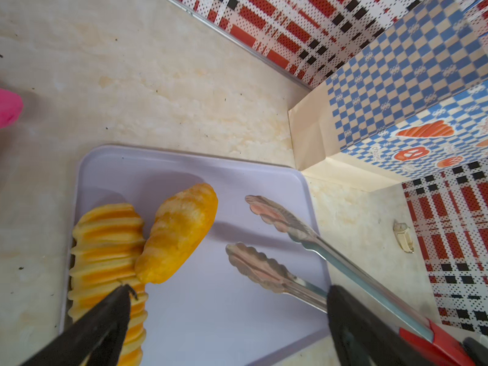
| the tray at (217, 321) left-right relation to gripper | left |
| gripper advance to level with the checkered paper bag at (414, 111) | 21.7 cm |
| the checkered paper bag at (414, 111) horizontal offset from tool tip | right 24.9 cm |
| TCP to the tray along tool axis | 9.6 cm |
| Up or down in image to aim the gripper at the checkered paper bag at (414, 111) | up |
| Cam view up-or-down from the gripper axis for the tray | down |
